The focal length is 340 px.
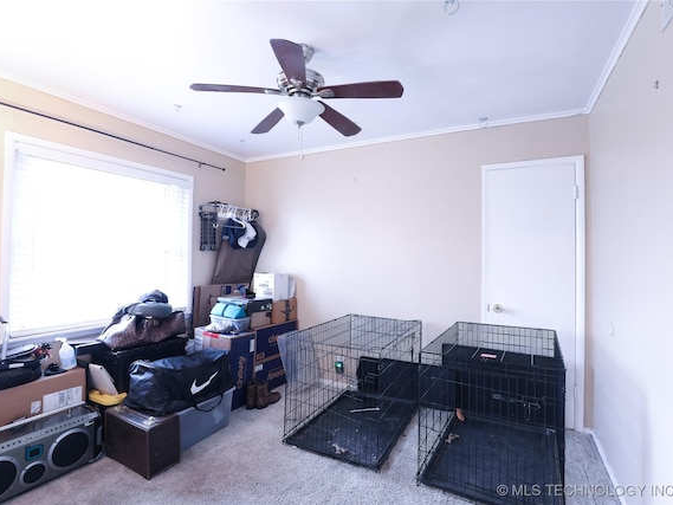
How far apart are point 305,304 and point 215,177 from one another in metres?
1.79

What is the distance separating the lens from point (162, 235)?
3.37 metres

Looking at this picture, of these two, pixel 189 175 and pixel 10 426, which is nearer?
pixel 10 426

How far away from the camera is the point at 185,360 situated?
2.59 meters

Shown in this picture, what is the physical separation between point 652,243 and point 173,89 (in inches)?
120

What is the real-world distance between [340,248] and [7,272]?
2724 mm

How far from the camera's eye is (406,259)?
3.40 m

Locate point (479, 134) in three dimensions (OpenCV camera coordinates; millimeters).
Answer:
(1317, -1089, 3117)

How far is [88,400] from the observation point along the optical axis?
97.5 inches

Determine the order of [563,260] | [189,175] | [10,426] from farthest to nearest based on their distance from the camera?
[189,175]
[563,260]
[10,426]

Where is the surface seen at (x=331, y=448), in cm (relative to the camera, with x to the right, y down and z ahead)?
(-4, 142, 244)

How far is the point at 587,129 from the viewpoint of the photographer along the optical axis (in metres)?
2.74

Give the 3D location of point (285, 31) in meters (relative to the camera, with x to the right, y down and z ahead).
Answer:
(-0.28, -1.21, 1.85)

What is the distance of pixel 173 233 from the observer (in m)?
3.47

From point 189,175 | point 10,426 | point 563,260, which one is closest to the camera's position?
point 10,426

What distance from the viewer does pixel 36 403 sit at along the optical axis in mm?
2131

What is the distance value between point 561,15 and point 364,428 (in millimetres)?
2967

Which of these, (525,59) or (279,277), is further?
(279,277)

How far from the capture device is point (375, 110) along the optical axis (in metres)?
2.82

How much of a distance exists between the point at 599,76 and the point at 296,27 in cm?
201

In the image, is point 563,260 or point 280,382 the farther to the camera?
point 280,382

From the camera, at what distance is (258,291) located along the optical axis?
12.6ft

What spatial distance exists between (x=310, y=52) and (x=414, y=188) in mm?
1754
